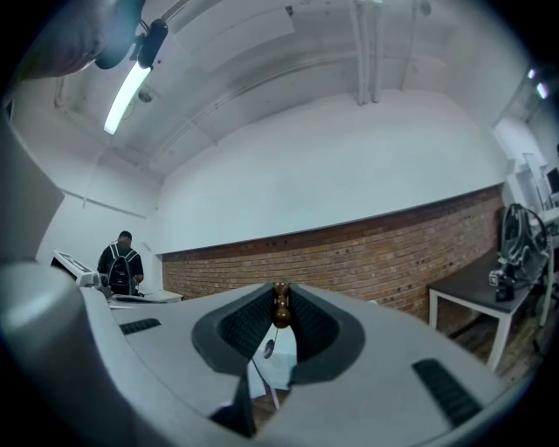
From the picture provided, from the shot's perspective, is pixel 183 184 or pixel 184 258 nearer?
pixel 184 258

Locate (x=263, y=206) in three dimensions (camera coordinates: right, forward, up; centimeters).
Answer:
(-16.2, 123.0, 13.6)

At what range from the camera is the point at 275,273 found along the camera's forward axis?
118.5 cm

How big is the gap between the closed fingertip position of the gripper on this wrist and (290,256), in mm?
1107

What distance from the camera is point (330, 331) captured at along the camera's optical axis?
4.8cm

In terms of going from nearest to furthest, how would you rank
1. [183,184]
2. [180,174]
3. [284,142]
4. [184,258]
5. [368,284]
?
1. [368,284]
2. [284,142]
3. [184,258]
4. [183,184]
5. [180,174]

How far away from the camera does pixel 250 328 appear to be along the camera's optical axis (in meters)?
0.064

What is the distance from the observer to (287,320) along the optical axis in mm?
82

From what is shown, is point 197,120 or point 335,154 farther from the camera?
point 197,120

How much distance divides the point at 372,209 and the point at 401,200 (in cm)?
26.4

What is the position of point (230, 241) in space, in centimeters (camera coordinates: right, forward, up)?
(-51.1, 127.9, -21.0)

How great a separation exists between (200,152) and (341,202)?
2419 mm

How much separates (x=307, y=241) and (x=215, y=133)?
6.868ft

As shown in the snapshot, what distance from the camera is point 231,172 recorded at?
4.960 ft

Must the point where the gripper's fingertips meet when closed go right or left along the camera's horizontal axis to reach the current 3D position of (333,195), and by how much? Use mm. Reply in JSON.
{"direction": "right", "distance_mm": 439}

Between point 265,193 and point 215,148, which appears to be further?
point 215,148

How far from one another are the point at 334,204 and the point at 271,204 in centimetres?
56.0

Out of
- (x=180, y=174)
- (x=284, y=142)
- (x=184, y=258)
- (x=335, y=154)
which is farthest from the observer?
(x=180, y=174)

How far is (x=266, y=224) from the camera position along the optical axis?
1174mm

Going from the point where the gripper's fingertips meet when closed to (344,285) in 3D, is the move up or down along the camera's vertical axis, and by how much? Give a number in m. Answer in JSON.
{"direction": "down", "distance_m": 0.482}

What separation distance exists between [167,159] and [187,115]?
1.107 m

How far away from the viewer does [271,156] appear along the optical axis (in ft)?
4.425

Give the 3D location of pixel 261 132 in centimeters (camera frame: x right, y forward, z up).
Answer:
(-24.6, 151.7, 115.5)

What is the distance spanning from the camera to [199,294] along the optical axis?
1.458 metres

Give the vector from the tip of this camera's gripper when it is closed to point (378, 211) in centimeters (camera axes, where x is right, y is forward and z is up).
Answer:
(75.5, 76.1, 12.2)

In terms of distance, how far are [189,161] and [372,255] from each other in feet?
10.037

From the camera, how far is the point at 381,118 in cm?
99.8
